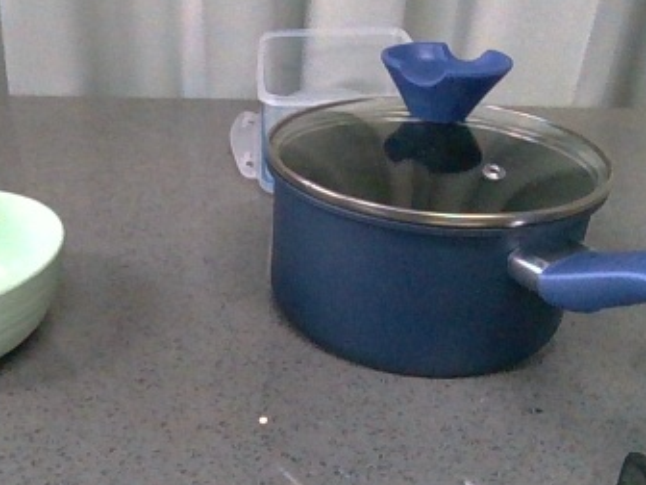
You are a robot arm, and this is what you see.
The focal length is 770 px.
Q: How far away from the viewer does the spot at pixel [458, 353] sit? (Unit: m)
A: 0.38
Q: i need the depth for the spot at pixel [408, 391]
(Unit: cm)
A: 37
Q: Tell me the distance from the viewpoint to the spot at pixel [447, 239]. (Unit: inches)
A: 14
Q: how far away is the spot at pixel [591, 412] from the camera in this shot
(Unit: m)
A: 0.37
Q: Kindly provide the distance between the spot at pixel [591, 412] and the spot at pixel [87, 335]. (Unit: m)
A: 0.25
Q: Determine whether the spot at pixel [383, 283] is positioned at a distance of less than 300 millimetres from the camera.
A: nope
